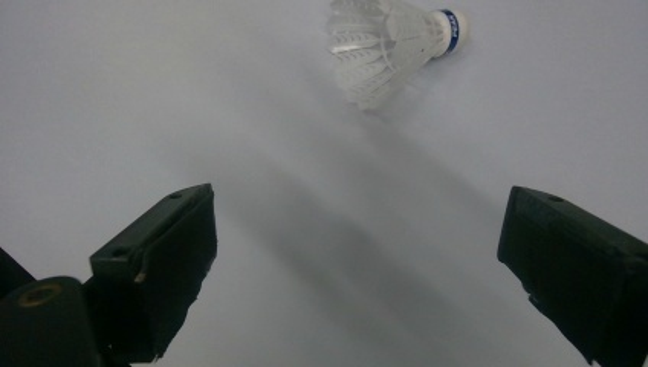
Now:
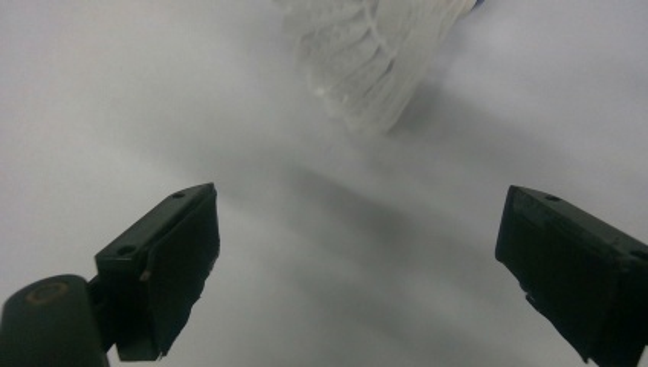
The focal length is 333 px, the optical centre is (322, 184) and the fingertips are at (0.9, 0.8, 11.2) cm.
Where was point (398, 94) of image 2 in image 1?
[390, 87]
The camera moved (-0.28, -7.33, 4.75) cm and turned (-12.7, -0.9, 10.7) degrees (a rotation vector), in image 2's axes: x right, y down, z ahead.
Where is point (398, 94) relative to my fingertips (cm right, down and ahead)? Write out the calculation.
Same point in image 1: (390, 87)
Lens distortion: small
With the camera's turn undone = (390, 87) rotated by (12.7, 0.9, -10.7) degrees = (374, -13)
Disparity in y = -13 − 94 = -107 px
Pixels from centre = -13 − 184 = -197 px
Depth = (focal length × move down − pixels from centre × move ahead) ÷ disparity = (333 × (-7.33) − (-197) × 4.75) ÷ (-107) = (-2440.89 − (-935.75)) ÷ (-107) = -1505.14 ÷ (-107) = 14.1 cm
Right of the camera = (x − centre x) × depth ÷ focal length = (398 − 322) × 14.1 ÷ 333 = 3.2 cm
Down from the camera = (y − centre y) × depth ÷ focal length = (94 − 184) × 14.1 ÷ 333 = -3.8 cm
Offset = (right, down, depth) − fingertips = (3.2, -3.8, 14.1) − (0.9, 0.8, 11.2) = (2.3, -4.6, 2.9) cm
Between the fingers? no
